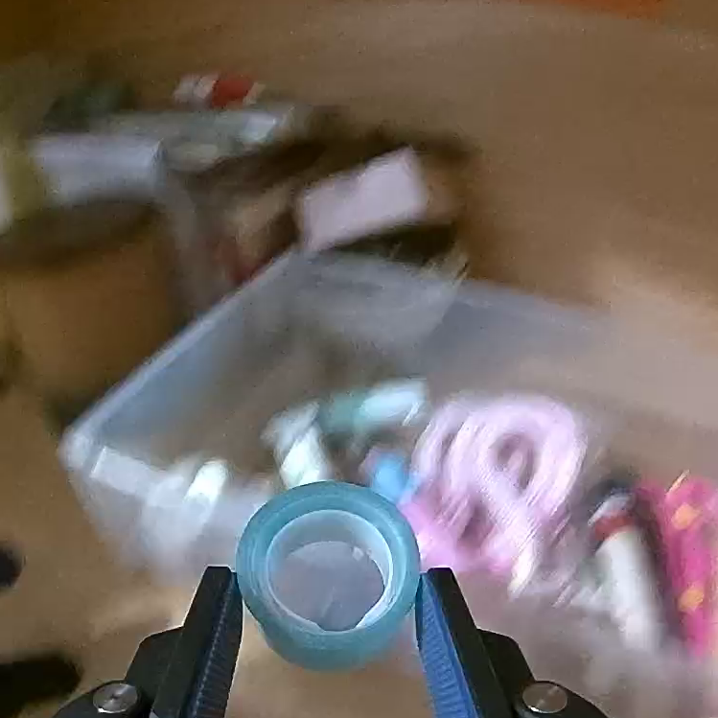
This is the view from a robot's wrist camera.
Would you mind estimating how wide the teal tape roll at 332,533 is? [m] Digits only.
0.04
